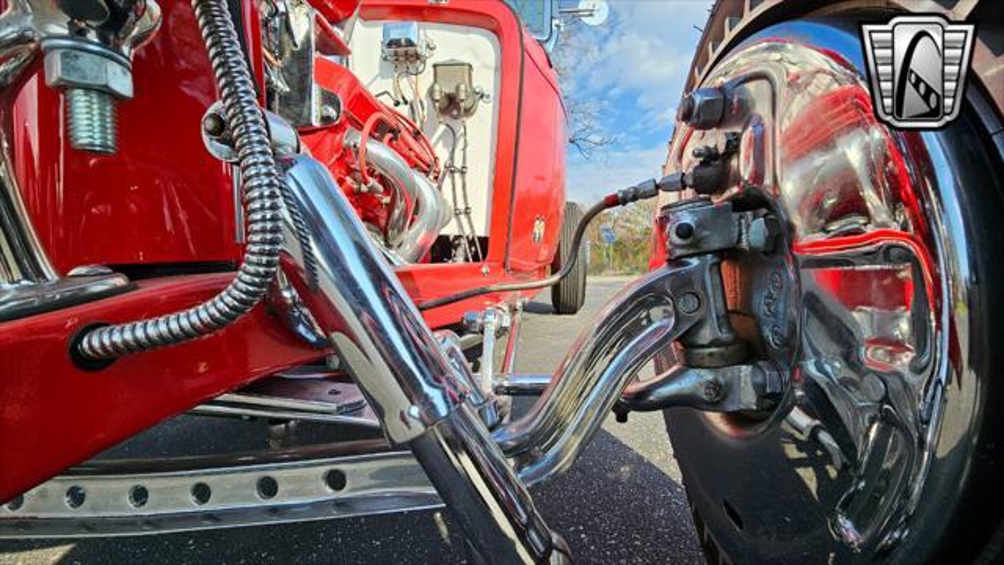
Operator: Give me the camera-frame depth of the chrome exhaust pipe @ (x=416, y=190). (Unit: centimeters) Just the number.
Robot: 107.6
